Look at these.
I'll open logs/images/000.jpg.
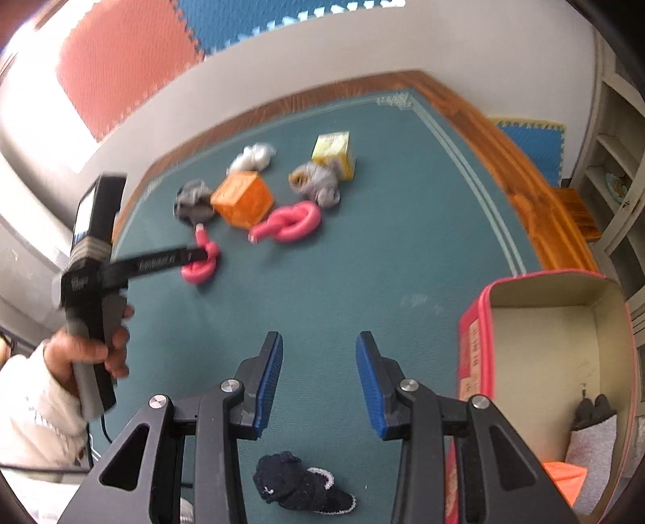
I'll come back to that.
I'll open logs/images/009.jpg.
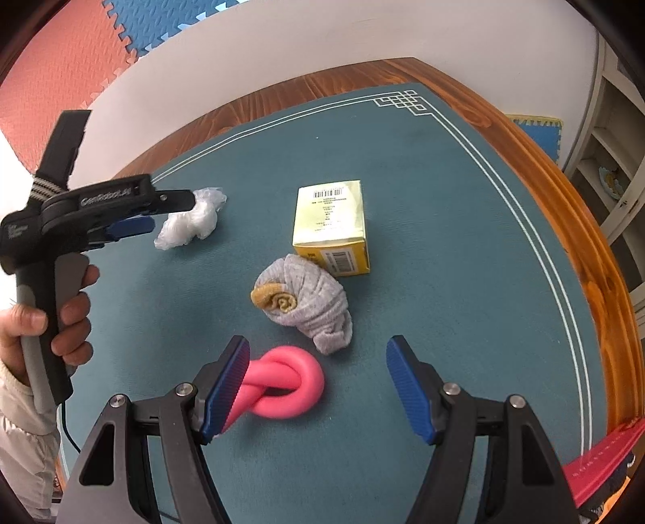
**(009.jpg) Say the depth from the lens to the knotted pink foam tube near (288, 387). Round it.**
14 centimetres

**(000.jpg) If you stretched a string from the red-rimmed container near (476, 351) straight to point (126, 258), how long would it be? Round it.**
27 centimetres

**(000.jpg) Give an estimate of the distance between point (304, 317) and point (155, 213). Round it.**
47 centimetres

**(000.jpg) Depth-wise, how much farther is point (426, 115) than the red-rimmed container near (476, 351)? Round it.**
21 centimetres

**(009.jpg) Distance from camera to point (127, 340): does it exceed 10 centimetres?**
Yep

